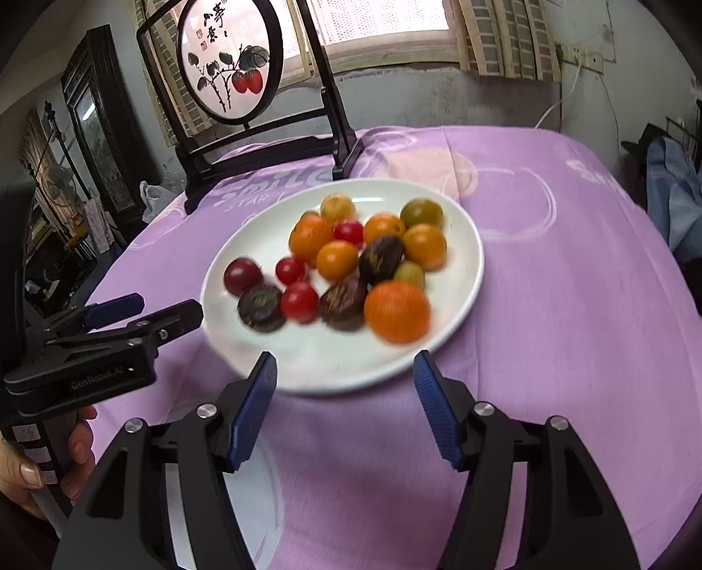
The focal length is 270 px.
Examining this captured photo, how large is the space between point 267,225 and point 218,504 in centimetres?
30.0

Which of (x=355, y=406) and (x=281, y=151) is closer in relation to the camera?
(x=355, y=406)

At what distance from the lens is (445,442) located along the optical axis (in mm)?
75

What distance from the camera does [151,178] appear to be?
47.99 inches

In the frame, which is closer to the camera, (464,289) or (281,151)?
(464,289)

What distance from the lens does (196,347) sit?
0.755 ft

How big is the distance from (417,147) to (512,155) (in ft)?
0.492

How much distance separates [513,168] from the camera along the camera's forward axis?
29.0cm

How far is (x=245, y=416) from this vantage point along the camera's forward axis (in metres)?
0.076

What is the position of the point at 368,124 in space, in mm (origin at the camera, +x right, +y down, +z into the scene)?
(69, -619, 925)

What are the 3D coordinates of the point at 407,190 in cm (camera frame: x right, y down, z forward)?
(6.2, -10.2, 28.2)

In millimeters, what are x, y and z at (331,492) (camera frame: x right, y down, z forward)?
(-11, 124, 129)

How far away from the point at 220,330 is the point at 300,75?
1021 millimetres

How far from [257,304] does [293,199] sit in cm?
15.9

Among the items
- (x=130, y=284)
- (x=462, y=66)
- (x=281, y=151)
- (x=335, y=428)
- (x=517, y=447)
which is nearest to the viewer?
(x=517, y=447)

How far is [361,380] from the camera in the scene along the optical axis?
14.5cm

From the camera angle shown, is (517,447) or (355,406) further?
(355,406)

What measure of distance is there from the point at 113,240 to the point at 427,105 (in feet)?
6.822

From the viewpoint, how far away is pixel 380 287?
181 mm

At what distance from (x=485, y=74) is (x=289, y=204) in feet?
2.193

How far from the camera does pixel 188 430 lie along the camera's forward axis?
62mm

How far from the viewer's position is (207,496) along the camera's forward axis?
0.136 feet

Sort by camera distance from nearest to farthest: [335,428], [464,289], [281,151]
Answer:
1. [335,428]
2. [464,289]
3. [281,151]
